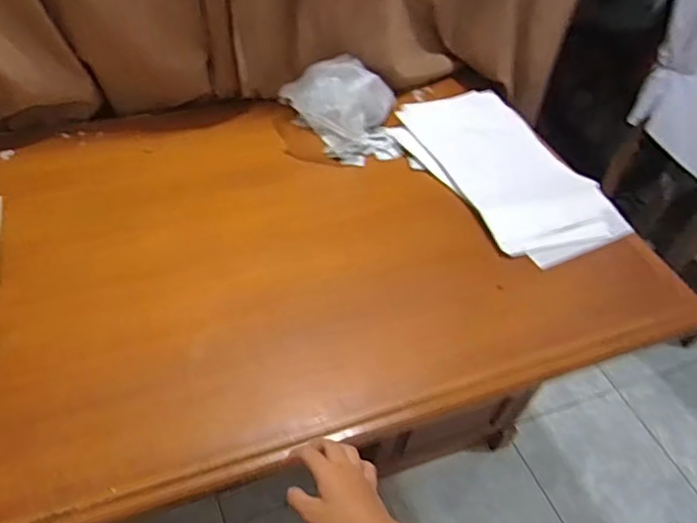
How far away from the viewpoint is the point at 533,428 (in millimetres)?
1538

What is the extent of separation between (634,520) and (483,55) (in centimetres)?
114.0

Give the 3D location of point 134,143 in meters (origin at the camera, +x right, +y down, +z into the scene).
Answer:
(-0.405, -0.217, 1.094)

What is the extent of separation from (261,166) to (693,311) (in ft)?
2.487

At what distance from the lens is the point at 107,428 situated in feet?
2.319

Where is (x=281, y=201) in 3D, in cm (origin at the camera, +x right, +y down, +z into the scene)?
(-12.3, -10.3, 104.6)

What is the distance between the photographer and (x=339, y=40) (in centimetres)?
112.0

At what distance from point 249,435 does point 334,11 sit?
77.0 centimetres

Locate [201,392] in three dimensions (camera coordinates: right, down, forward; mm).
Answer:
(-201, 182, 764)

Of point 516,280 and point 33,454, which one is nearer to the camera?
point 33,454

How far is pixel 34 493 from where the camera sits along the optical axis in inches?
24.65

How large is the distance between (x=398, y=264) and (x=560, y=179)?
0.393m

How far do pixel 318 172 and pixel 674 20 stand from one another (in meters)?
0.739

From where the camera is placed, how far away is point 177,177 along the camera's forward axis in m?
1.056

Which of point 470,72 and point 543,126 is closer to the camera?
point 470,72

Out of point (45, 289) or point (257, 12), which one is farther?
point (257, 12)

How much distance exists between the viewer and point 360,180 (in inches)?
42.50

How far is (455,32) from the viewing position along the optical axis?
124.9cm

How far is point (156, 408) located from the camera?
739 millimetres

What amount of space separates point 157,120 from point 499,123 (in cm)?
69.3

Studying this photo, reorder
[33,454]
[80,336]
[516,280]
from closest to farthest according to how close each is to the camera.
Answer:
1. [33,454]
2. [80,336]
3. [516,280]

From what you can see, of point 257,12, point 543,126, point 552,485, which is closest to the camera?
point 257,12

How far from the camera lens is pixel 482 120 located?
1.261 m
